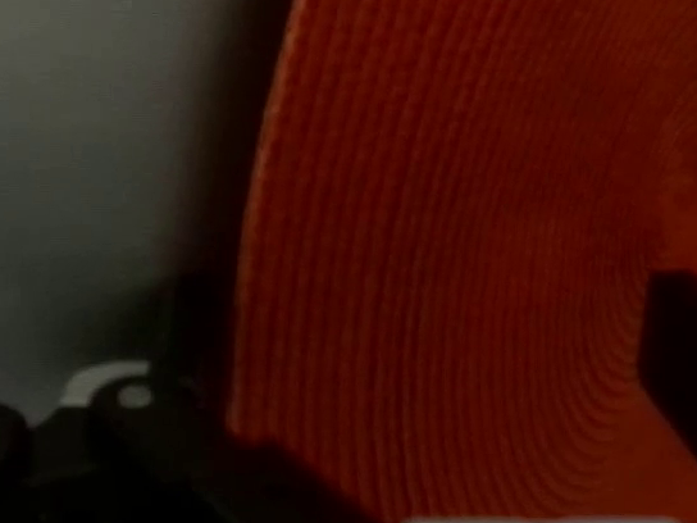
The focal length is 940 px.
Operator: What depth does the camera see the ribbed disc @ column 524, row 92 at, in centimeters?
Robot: Around 21.1 cm.
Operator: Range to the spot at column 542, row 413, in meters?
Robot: Around 0.264 m.
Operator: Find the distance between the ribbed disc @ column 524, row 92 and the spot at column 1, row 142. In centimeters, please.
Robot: Around 12.2 cm.
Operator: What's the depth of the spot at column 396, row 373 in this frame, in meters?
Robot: Around 0.205 m.
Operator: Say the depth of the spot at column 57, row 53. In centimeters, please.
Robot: Around 13.1 cm.
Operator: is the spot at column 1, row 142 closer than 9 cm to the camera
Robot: No.
